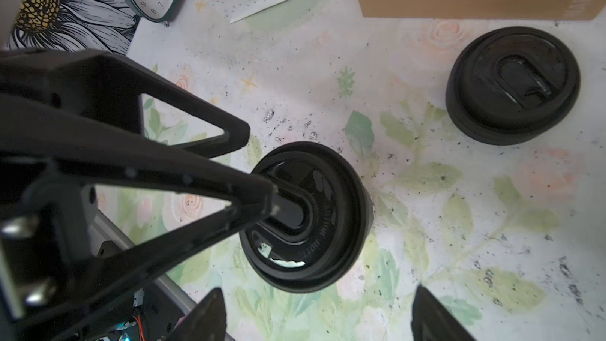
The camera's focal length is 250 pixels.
Tell me the sideways offset of the round black plastic lid at (301, 254) relative to the end effector. [millimeters]
Answer:
11 millimeters to the left
Along the approach axis only, how far from the fingertips to the round black plastic lid at (301, 254)?
(A) 27 millimeters
(B) 42 millimeters
Answer:
B
